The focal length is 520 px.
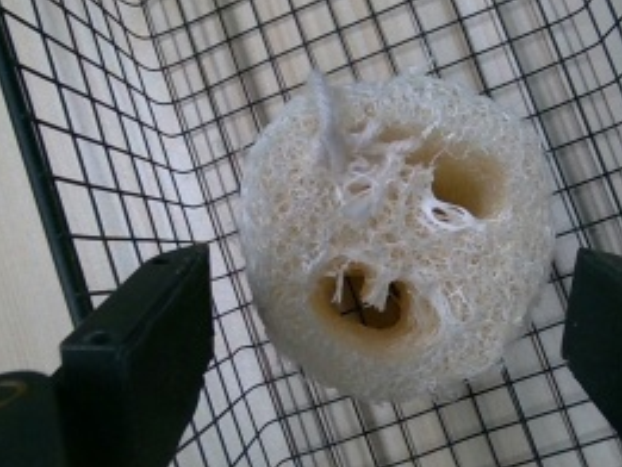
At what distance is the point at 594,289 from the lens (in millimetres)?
86

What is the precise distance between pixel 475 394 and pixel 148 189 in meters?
0.134

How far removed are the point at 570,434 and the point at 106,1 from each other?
0.737 ft

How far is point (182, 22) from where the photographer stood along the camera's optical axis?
0.631ft

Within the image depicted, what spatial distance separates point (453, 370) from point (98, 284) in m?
0.144

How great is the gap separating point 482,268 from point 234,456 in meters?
0.128

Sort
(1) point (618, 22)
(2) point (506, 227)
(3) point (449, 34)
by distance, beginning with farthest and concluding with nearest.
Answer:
(3) point (449, 34) → (1) point (618, 22) → (2) point (506, 227)

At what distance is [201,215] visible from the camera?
18.8cm

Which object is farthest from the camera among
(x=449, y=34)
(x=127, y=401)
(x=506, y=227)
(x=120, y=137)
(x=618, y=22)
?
(x=120, y=137)

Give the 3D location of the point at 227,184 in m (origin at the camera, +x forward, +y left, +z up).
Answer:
(0.187, 0.029, 0.017)

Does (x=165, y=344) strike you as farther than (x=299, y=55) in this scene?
No

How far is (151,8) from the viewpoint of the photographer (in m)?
0.195

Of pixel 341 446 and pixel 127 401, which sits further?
pixel 341 446

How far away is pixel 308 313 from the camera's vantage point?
0.311 ft

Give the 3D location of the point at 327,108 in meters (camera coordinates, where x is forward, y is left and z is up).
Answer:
(0.086, -0.003, 0.021)

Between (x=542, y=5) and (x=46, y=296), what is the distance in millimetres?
204

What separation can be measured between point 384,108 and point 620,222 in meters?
0.115

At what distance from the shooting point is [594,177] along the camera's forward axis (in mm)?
163

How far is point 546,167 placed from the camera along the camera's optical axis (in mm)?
94

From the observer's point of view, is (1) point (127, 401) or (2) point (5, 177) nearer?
(1) point (127, 401)

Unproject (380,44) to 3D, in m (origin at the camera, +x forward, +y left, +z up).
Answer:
(0.179, -0.024, 0.066)

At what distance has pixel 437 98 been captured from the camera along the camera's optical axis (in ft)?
0.295

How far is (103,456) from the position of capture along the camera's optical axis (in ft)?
0.218
